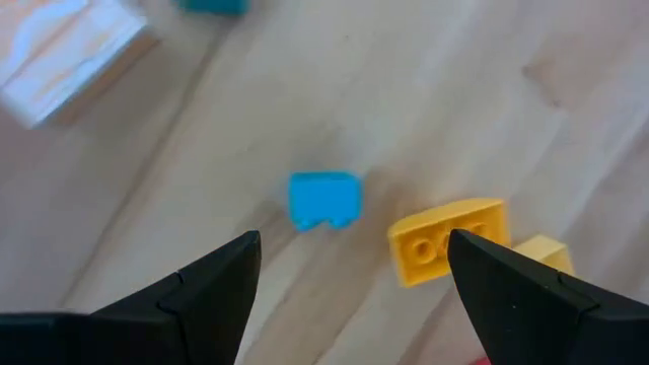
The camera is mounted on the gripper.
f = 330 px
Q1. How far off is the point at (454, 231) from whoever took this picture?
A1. 104 millimeters

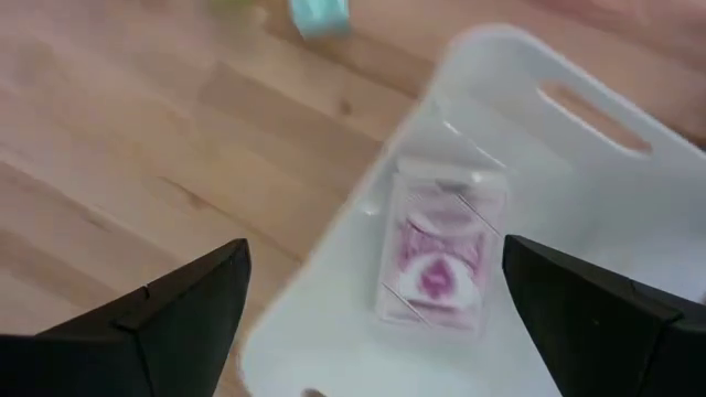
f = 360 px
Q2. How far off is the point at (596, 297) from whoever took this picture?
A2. 72 millimeters

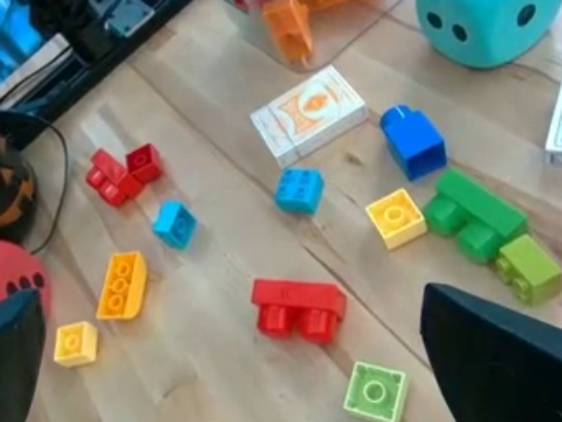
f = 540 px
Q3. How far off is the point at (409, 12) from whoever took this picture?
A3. 553 millimeters

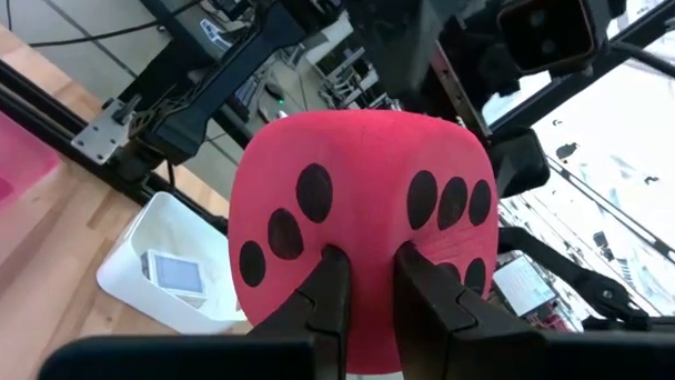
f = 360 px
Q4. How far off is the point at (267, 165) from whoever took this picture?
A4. 118 millimeters

